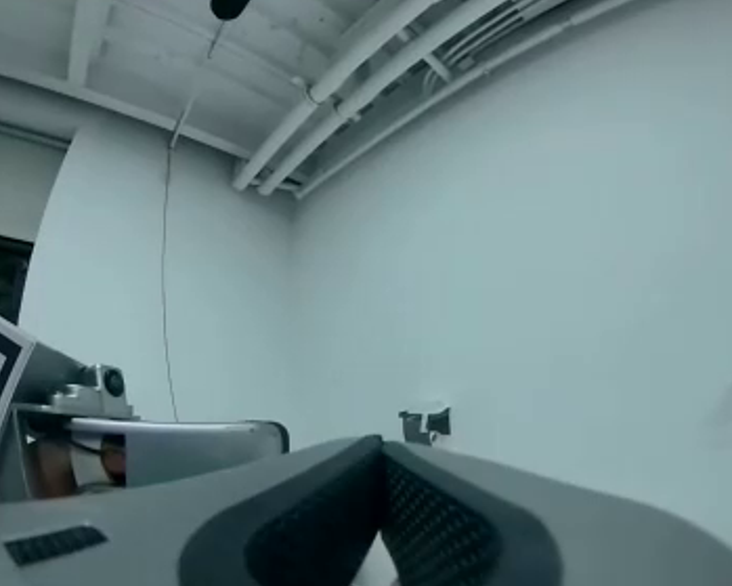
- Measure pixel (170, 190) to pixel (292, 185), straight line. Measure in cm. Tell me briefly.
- Pixel (170, 190) and pixel (292, 185) sit about 83 cm from each other.
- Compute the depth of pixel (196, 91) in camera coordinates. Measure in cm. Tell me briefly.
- The estimated depth of pixel (196, 91) from the camera is 151 cm.
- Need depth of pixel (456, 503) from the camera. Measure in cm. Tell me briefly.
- Pixel (456, 503) is at a depth of 7 cm.
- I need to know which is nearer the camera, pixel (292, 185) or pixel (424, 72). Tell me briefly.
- In the depth comparison of pixel (292, 185) and pixel (424, 72), the closer one is pixel (424, 72).
